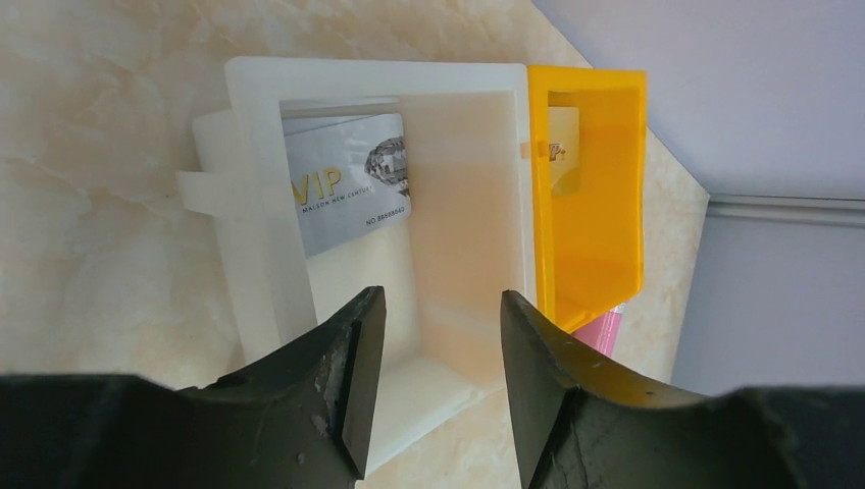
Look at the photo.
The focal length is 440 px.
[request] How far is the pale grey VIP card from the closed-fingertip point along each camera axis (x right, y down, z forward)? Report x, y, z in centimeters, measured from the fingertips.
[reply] (-4.3, -6.1, 5.5)
